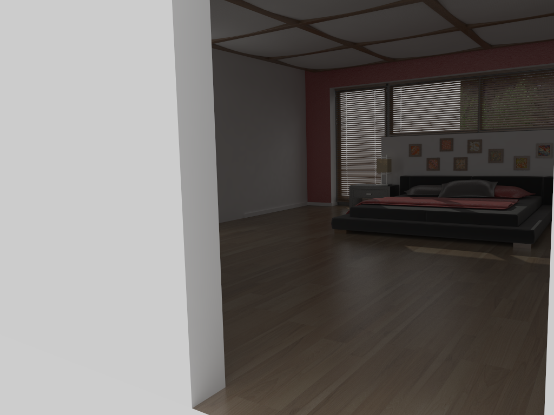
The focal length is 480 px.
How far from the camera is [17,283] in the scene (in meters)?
2.56

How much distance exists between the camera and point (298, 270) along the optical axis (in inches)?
159

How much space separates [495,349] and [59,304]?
7.02 ft

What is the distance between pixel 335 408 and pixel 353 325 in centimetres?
91

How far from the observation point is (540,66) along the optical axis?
22.1 ft

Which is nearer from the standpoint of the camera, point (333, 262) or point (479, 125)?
point (333, 262)

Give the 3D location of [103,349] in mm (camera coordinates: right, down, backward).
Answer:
(-785, 645, -2172)

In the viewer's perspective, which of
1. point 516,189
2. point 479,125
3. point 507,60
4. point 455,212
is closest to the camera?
point 455,212

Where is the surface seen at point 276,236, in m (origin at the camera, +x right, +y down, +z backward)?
(0.00, 0.34, -5.70)

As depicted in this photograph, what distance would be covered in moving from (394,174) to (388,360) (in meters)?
5.90

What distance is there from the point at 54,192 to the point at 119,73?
0.72 metres

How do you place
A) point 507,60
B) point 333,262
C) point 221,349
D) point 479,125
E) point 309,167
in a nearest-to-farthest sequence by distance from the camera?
point 221,349 < point 333,262 < point 507,60 < point 479,125 < point 309,167

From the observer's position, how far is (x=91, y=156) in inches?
81.5

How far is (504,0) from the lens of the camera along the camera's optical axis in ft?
14.6

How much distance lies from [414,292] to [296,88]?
5.85 metres

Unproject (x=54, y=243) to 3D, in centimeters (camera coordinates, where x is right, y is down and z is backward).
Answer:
(-107, 17, -231)

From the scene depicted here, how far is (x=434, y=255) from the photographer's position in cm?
444

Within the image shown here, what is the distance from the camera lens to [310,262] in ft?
14.2

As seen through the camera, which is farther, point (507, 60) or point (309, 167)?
point (309, 167)

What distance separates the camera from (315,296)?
329 cm

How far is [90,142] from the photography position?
6.77ft

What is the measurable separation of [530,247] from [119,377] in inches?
159

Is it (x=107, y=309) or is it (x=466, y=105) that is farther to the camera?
(x=466, y=105)
